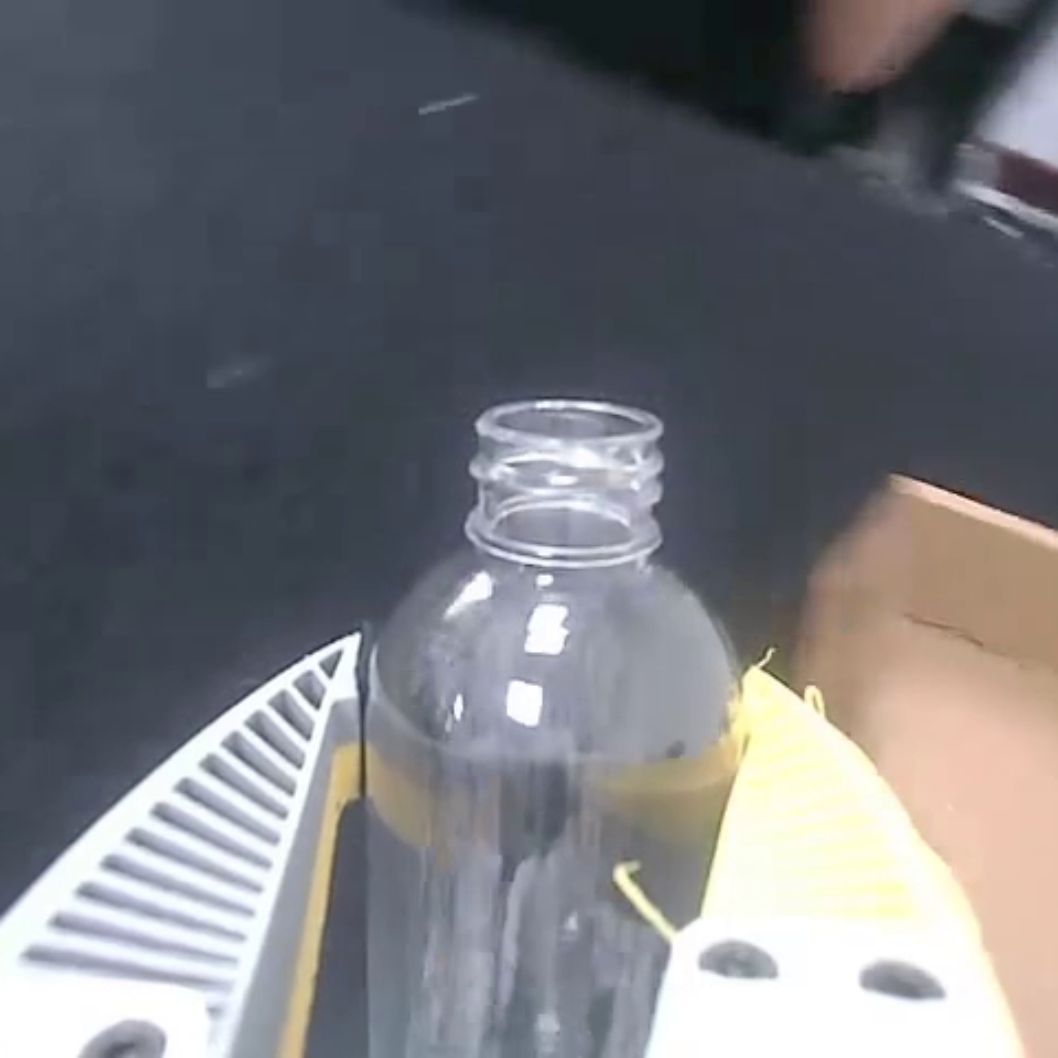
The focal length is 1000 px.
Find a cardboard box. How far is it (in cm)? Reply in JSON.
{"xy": [1052, 682], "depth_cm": 30.4}
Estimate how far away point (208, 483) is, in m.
0.302
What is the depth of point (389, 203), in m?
0.385
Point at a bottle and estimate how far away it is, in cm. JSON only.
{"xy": [556, 730], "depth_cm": 10.5}
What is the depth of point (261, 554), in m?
0.292
